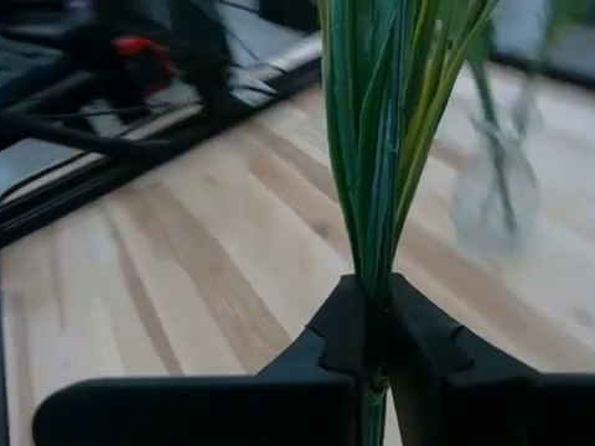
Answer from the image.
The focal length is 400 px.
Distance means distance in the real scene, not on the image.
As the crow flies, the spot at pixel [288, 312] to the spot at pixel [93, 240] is 12.3 inches.
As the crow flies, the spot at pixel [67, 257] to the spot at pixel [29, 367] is 6.1 inches.
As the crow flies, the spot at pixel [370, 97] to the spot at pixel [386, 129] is 0.3 inches.
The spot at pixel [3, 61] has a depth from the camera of 36.7 inches.
